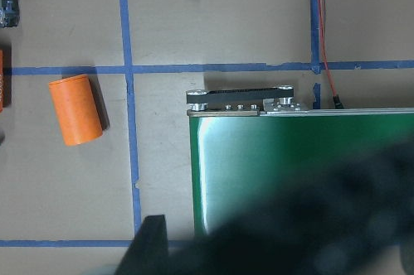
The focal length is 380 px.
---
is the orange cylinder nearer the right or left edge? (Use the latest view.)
left
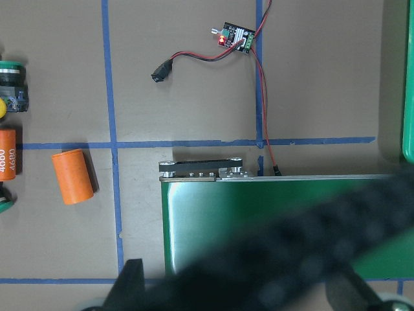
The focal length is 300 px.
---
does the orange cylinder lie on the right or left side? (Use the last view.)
left
